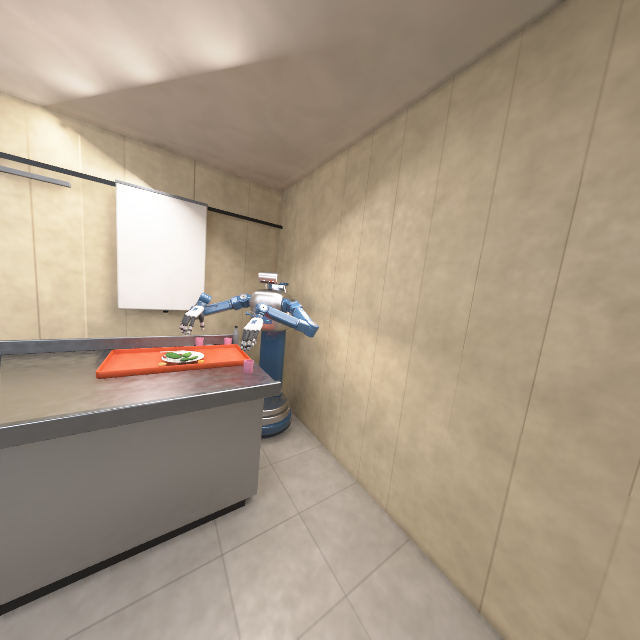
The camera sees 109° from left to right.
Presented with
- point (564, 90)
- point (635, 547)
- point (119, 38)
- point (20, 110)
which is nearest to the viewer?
point (635, 547)

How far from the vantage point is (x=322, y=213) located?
2331mm

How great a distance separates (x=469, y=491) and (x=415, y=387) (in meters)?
0.566

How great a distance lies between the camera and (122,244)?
219.6 cm

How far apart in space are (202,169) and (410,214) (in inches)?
94.43

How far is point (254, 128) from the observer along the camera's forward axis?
1.890 meters

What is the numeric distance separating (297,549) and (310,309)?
1873mm

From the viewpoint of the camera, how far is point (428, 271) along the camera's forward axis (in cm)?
139.8

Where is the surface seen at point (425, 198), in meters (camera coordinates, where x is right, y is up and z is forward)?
(0.654, 0.753, 1.418)

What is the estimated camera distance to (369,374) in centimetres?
178.9

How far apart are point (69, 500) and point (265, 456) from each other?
1280 millimetres

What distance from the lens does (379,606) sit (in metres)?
1.150

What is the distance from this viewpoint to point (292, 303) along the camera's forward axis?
2.193 metres

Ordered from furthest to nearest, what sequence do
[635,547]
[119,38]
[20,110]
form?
1. [20,110]
2. [119,38]
3. [635,547]

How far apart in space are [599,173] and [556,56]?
55.8 cm

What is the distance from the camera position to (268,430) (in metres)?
2.261

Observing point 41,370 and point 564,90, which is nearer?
point 564,90

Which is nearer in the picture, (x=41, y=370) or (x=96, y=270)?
(x=41, y=370)

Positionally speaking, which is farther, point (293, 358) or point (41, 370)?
point (293, 358)

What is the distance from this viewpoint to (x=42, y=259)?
201.6 centimetres

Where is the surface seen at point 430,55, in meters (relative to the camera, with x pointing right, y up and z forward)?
(0.575, 1.376, 1.190)

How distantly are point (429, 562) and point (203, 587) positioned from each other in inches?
49.72

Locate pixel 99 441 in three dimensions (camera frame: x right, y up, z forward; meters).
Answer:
(-1.040, -0.573, 1.079)
